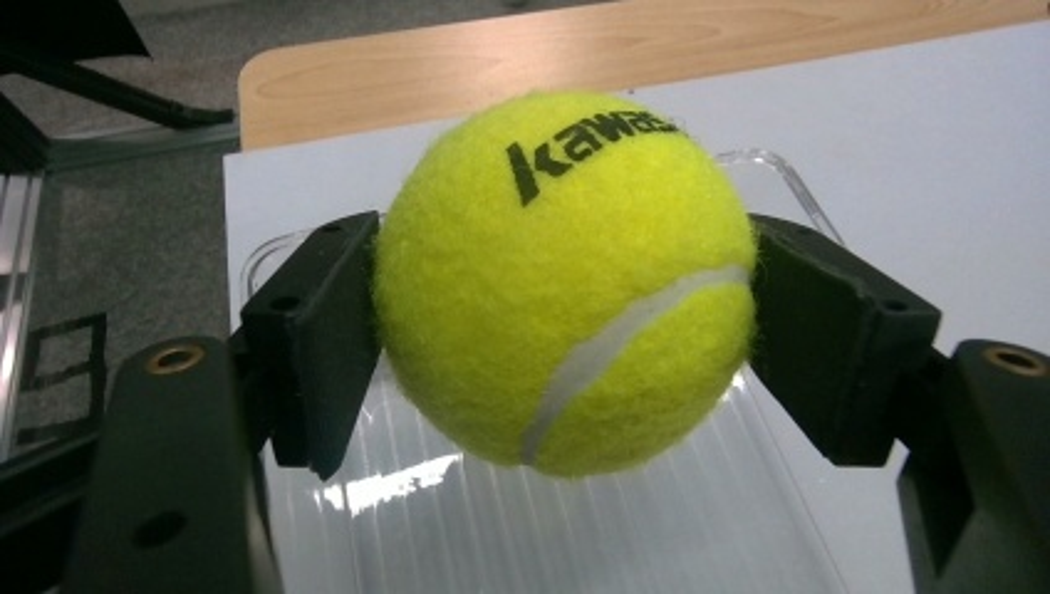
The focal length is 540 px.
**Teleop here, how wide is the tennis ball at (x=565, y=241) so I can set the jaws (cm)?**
5.3 centimeters

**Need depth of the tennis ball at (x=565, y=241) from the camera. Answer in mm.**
62 millimeters

